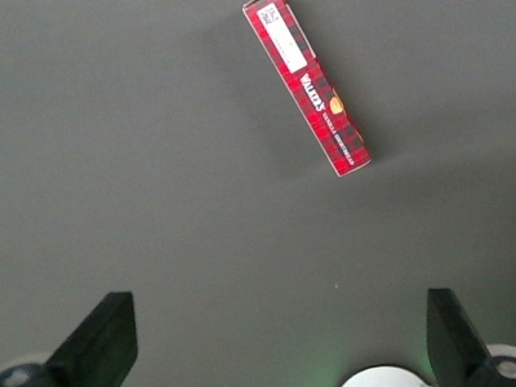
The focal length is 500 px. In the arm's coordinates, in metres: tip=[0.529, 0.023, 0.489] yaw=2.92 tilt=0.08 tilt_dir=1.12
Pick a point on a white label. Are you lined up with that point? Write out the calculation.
White label: pixel (275, 25)
Going straight down, the gripper lands at: (308, 89)
Error right in the picture: about -0.033 m
Error up in the picture: about 0.072 m
Picture right, in the arm's axes = (cos(yaw), sin(yaw)) = (cos(2.92), sin(2.92)) = (-0.976, 0.220)
Picture up, in the arm's axes = (-sin(yaw), cos(yaw)) = (-0.220, -0.976)
Move = error right * picture right + error up * picture up = -0.033 * (-0.976, 0.220) + 0.072 * (-0.220, -0.976) = (0.016, -0.078) m
Target = tip + move = (0.529, 0.023) + (0.016, -0.078) = (0.545, -0.055) m
Distance to move = sqrt(0.016^2 + (-0.078)^2) = 0.080 m
Lined up (within 0.02 m)? 0.080 >= 0.02, so no
